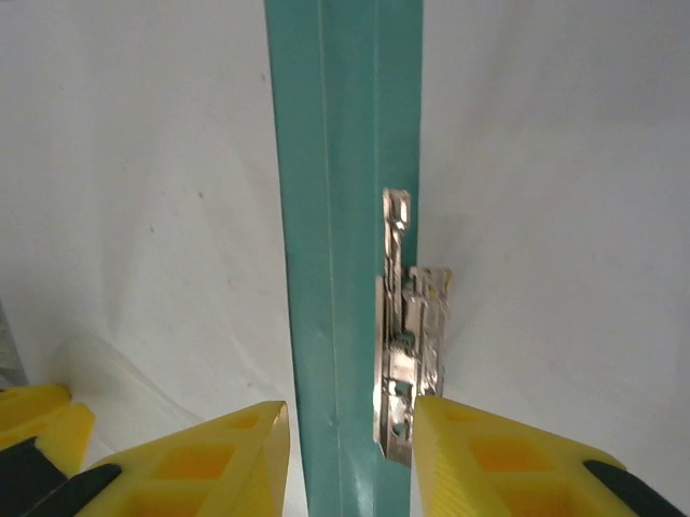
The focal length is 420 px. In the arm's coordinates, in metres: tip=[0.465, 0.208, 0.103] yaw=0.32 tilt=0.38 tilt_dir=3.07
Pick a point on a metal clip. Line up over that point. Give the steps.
Metal clip: at (413, 293)
Where the gripper would land: (420, 290)
Error right in the image ≈ -0.003 m
Error up in the image ≈ -0.001 m
Image right, in the arm's axes = (cos(yaw), sin(yaw)) = (cos(0.32), sin(0.32)) = (0.949, 0.315)
Image up, in the arm's axes = (-sin(yaw), cos(yaw)) = (-0.315, 0.949)
Move = error right · image right + error up · image up = -0.003 · (0.949, 0.315) + (-0.001) · (-0.315, 0.949) = (-0.003, -0.002) m
Target = tip + move = (0.465, 0.208) + (-0.003, -0.002) = (0.462, 0.206) m
Length of the move = √((-0.003)² + (-0.002)²) = 0.004 m
Lined up before the move (within 0.02 m)? 0.004 < 0.02, so yes
